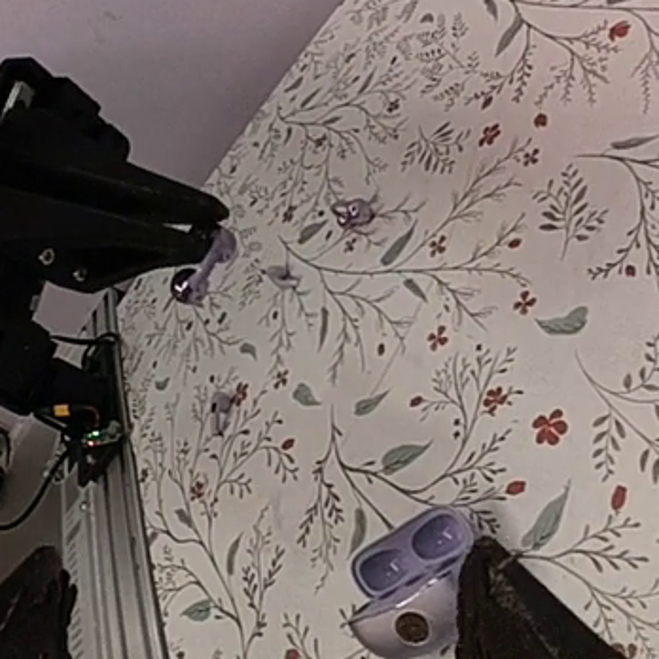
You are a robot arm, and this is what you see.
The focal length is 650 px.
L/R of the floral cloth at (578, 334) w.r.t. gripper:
Right.
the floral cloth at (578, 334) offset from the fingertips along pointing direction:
156 mm.
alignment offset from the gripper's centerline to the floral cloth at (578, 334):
Right: 143 mm / down: 58 mm.
